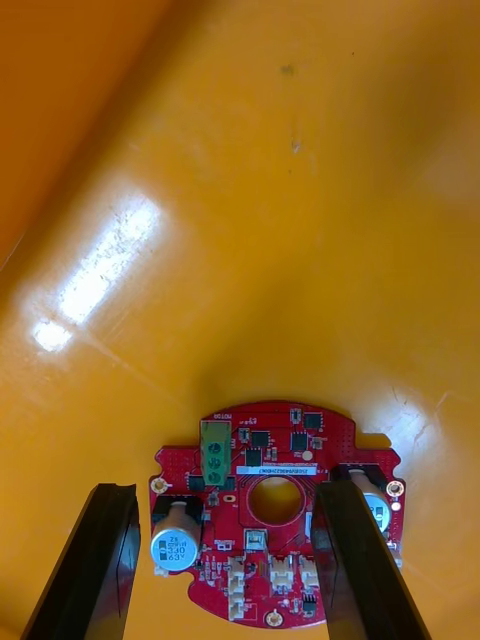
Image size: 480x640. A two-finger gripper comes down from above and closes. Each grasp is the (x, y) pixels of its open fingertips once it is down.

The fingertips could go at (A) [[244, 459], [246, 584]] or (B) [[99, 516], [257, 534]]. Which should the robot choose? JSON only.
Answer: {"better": "B", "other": "misses"}

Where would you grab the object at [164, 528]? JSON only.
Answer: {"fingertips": [[125, 508], [231, 535]]}

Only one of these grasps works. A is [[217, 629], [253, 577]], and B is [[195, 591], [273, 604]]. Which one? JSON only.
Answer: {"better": "B", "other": "slips"}

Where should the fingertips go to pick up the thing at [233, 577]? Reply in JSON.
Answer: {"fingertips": [[190, 580], [274, 609]]}

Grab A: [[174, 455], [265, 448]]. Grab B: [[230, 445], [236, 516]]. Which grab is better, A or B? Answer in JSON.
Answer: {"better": "A", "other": "finger_hits_object"}

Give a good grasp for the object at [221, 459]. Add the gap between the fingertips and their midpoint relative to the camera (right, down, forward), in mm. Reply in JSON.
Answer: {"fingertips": [[171, 447], [264, 448]], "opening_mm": 32, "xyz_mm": [-4, 47, 134]}

